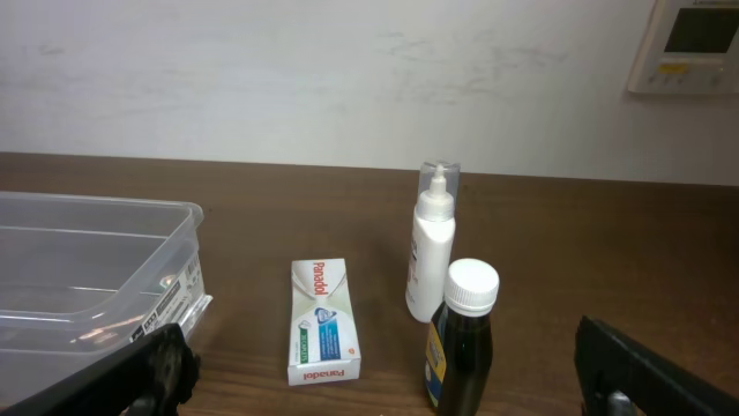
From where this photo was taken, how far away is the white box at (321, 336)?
Approximately 0.281 m
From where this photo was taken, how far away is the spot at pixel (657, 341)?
Approximately 0.318 m
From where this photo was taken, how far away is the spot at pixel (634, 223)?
Approximately 0.491 m
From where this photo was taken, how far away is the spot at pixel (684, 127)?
Approximately 0.564 m
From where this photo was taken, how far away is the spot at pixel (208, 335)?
Approximately 0.314 m
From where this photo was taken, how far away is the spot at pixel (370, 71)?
Approximately 0.564 m
